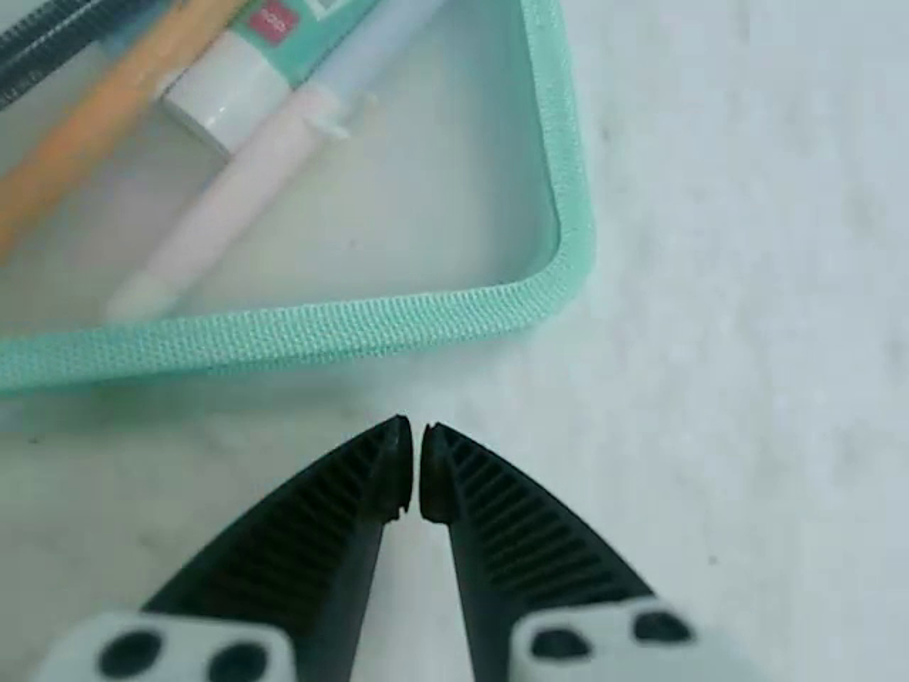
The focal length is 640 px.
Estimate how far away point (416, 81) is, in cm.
16.2
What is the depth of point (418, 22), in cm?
16.2
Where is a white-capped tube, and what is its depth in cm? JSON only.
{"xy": [227, 101], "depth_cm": 14.8}
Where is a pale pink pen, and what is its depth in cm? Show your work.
Position in the image: (227, 198)
Edge pixels: (251, 134), (293, 176)
Size in pixels = √((293 - 251)² + (176 - 134)²) = 59 px
True size ≈ 1.4 cm
Depth = focal length · true size / size in pixels = 640 · 1.4 / 59 = 15.2 cm
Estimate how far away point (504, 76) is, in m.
0.164
